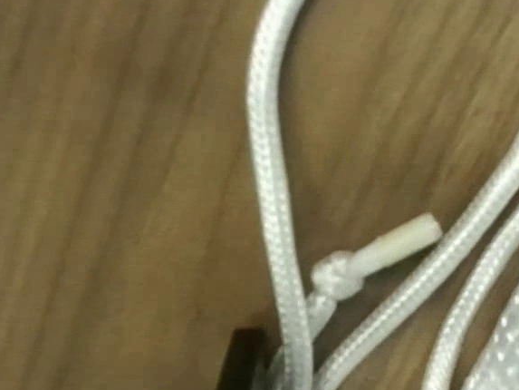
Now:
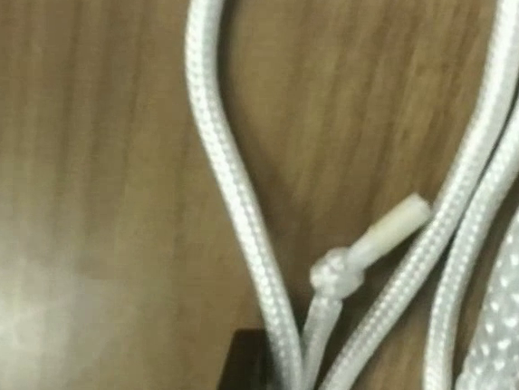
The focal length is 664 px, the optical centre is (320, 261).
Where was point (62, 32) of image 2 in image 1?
[129, 10]
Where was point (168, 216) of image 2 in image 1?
[206, 218]
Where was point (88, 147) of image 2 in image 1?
[132, 136]
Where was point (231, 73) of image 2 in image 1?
[301, 86]
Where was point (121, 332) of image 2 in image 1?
[129, 332]
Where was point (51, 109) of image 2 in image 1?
[98, 89]
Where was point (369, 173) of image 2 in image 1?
[411, 201]
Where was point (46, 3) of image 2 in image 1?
out of view
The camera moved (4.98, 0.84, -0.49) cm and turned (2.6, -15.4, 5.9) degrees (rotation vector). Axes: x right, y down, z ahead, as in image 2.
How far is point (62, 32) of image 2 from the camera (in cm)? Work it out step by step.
Match in image 1: (129, 10)
Lens distortion: small
With the camera's turn undone = (129, 10) rotated by (-2.6, 15.4, -5.9) degrees = (292, 65)
Disparity in x = 292 - 62 = 230 px
Pixels from centre = 292 - 320 = -28 px
Depth = (focal length * move right - pixels from centre * move ahead) / disparity = (664 * 4.98 - (-28) * (-0.49)) / 230 = (3306.72 - 13.72) / 230 = 3293 / 230 = 14.3 cm
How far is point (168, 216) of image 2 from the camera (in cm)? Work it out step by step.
Match in image 1: (206, 218)
Lens distortion: small
With the camera's turn undone = (206, 218) rotated by (-2.6, 15.4, -5.9) degrees = (383, 251)
Disparity in x = 383 - 168 = 215 px
Pixels from centre = 383 - 320 = 63 px
Depth = (focal length * move right - pixels from centre * move ahead) / disparity = (664 * 4.98 - 63 * (-0.49)) / 215 = (3306.72 - (-30.87)) / 215 = 3337.59 / 215 = 15.5 cm
